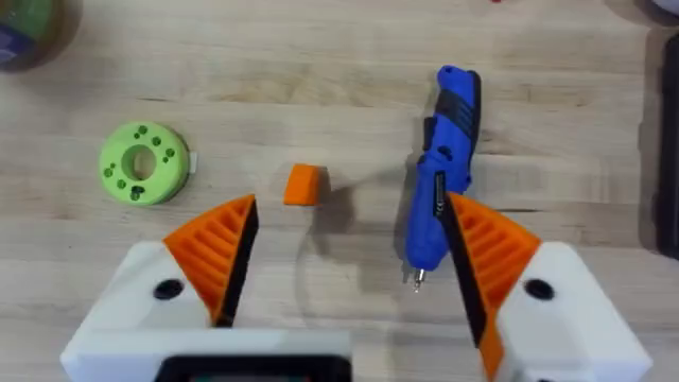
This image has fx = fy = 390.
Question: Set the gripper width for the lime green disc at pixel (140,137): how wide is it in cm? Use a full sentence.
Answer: Side to side, the width of the lime green disc at pixel (140,137) is about 9.2 cm.

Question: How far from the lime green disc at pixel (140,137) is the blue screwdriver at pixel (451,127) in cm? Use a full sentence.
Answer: The actual distance between the blue screwdriver at pixel (451,127) and the lime green disc at pixel (140,137) is close to 31.9 cm.

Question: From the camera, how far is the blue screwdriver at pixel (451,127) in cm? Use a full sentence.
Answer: The range from the camera to the blue screwdriver at pixel (451,127) is 37.9 cm.

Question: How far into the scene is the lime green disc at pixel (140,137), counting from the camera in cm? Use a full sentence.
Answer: Along the camera's viewing axis, the lime green disc at pixel (140,137) is 40.6 cm out.

